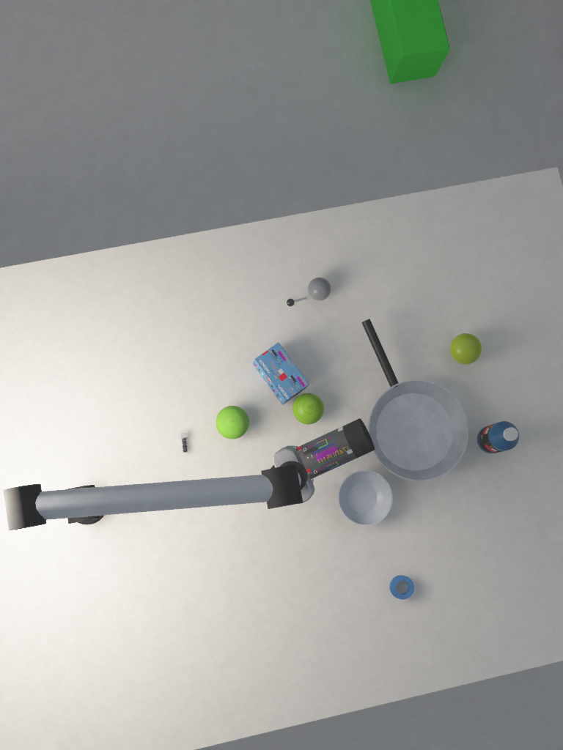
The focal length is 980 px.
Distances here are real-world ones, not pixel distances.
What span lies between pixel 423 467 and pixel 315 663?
0.52m

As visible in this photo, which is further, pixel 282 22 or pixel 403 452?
pixel 282 22

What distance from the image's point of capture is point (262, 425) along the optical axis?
90.80 inches

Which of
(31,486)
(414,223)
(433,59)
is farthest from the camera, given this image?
(433,59)

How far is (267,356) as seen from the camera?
225.3 cm

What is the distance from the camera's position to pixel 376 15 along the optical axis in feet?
10.61

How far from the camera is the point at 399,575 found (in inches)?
89.76

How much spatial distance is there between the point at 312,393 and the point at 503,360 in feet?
1.59

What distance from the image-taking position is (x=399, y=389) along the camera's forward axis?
231.9 cm

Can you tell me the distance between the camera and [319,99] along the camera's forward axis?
10.532 feet

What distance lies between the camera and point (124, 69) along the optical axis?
3.17 m

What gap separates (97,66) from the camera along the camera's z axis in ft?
10.37

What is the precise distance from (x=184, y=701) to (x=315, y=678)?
301 mm

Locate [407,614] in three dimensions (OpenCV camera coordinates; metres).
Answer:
(0.292, 0.558, 2.270)

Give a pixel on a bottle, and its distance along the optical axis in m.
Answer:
(498, 437), 2.221 m

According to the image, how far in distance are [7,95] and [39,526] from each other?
156.3 cm

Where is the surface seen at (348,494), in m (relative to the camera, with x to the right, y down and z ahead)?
(0.158, 0.280, 2.295)

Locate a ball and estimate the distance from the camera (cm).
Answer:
(319, 288), 231.0 cm

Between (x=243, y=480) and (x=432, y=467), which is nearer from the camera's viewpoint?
(x=243, y=480)
